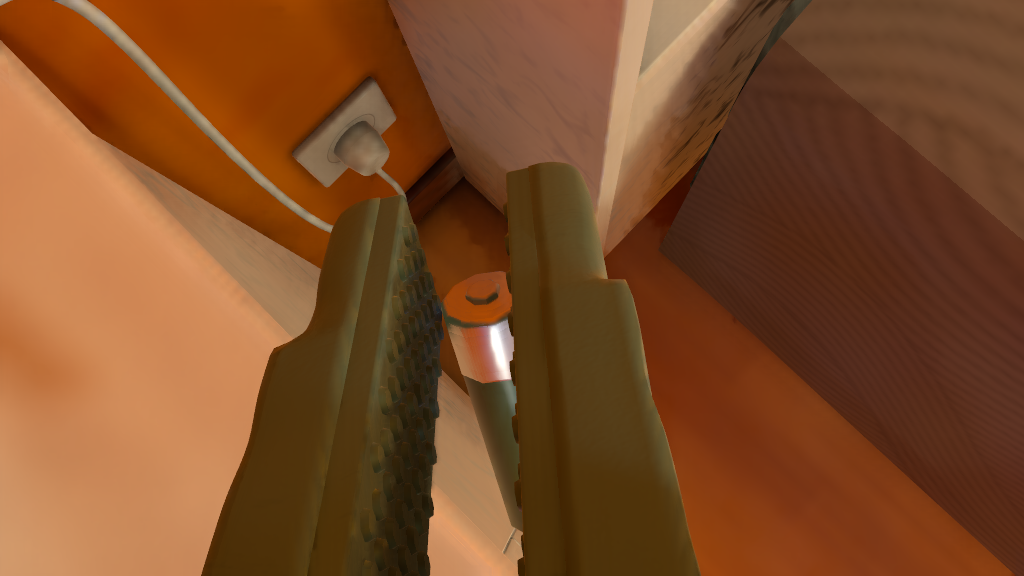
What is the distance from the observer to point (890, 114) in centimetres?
42.9

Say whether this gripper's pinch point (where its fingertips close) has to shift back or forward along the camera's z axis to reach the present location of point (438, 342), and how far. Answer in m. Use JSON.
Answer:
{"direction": "back", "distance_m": 0.019}

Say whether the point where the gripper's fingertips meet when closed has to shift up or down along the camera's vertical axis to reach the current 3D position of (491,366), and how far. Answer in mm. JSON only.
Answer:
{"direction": "down", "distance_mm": 27}

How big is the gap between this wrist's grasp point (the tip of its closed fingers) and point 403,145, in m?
0.69

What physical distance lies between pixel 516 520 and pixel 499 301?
4.6cm

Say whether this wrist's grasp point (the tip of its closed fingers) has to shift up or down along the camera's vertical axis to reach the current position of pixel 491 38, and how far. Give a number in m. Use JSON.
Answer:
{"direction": "up", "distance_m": 0.111}

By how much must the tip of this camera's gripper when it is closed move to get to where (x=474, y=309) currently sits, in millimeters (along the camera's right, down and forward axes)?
(1, 19, -14)

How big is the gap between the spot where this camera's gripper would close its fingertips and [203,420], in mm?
150

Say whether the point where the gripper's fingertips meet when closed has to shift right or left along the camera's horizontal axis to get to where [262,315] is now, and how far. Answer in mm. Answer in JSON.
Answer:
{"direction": "left", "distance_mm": 69}

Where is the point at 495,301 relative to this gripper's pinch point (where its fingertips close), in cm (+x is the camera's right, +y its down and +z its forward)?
(0.4, 1.8, -1.3)

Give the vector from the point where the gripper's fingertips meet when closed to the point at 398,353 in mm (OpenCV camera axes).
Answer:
(-7, 23, -41)

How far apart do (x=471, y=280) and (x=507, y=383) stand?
1.7cm

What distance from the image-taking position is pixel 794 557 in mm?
916

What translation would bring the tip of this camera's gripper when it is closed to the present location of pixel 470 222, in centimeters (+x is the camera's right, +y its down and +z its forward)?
(-4.0, -5.8, 84.5)

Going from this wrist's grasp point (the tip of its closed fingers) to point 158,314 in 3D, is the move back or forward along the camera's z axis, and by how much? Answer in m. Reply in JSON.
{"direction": "forward", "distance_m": 0.118}

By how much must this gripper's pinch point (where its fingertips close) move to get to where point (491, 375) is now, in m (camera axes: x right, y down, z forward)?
(0.003, 0.029, -0.011)

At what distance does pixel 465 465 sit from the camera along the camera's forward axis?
49.9 centimetres

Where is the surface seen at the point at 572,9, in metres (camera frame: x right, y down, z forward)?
(0.023, -0.104, 0.331)

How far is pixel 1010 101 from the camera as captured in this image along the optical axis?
1.372ft
